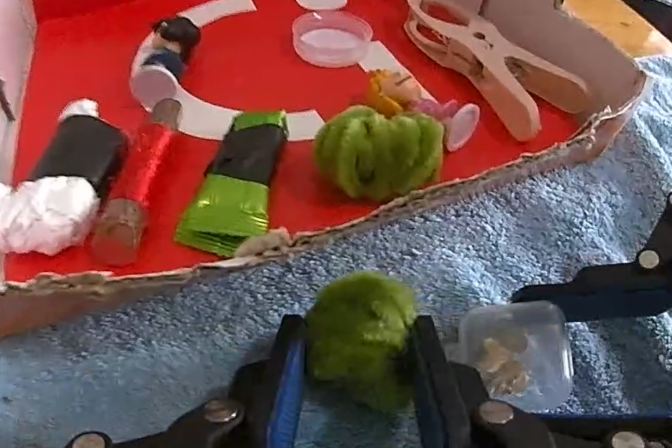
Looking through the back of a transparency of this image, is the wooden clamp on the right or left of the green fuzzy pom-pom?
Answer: left
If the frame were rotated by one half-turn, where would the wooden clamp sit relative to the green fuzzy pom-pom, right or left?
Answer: left
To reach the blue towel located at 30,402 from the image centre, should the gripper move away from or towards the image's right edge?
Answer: away from
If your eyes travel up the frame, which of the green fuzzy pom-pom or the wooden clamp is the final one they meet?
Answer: the wooden clamp
